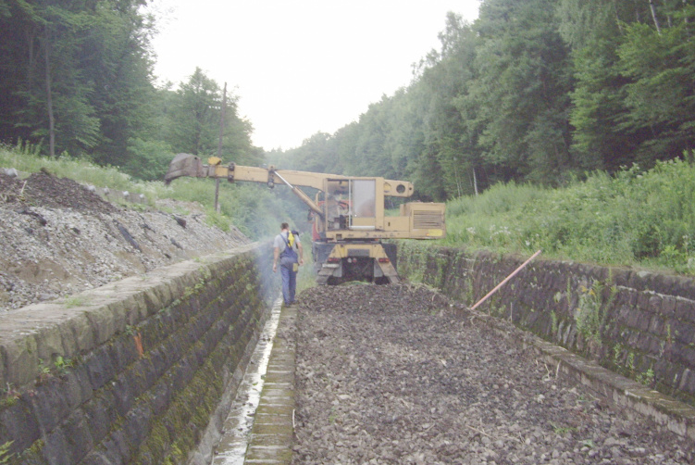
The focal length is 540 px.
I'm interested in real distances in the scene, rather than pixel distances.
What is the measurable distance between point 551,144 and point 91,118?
2161cm

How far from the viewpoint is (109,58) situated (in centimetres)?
2664

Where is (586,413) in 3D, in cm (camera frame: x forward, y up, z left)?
(507, -169, -224)

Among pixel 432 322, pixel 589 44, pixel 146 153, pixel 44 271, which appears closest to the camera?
pixel 44 271

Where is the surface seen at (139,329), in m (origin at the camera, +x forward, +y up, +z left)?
(3.46, -0.61, 1.31)

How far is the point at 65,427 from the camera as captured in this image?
2330 millimetres

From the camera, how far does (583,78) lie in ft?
65.5

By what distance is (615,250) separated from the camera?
6.83m

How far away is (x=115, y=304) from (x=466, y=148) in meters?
42.5

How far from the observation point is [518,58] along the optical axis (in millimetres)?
27091

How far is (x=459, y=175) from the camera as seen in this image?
4575 centimetres

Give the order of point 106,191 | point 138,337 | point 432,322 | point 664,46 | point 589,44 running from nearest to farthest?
point 138,337 → point 432,322 → point 106,191 → point 664,46 → point 589,44

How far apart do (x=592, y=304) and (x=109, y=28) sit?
81.0 feet

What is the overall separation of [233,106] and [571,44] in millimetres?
31385

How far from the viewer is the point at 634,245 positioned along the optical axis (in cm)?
667

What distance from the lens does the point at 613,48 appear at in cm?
1958

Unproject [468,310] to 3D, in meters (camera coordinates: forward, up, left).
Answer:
(9.90, -1.42, -2.21)

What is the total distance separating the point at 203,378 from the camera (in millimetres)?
4959

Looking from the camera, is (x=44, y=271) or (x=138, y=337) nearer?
(x=138, y=337)

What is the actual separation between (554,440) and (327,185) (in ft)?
36.9

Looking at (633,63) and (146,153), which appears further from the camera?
(146,153)

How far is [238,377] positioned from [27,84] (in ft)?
67.2

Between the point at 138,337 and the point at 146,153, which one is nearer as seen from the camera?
the point at 138,337
